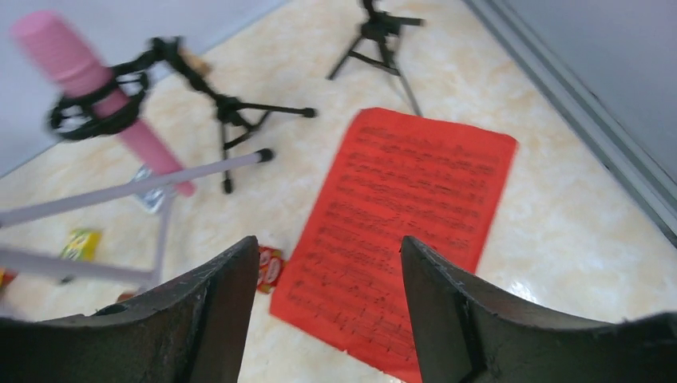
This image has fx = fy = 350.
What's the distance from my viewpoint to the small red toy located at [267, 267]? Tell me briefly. About 40.1 centimetres.
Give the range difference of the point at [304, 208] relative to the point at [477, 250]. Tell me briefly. 8.9 centimetres farther.
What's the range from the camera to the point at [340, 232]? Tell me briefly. 42.7 centimetres from the camera.
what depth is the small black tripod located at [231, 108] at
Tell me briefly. About 44.2 centimetres from the camera.
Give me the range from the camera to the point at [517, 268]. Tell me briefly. Depth: 35.2 centimetres.
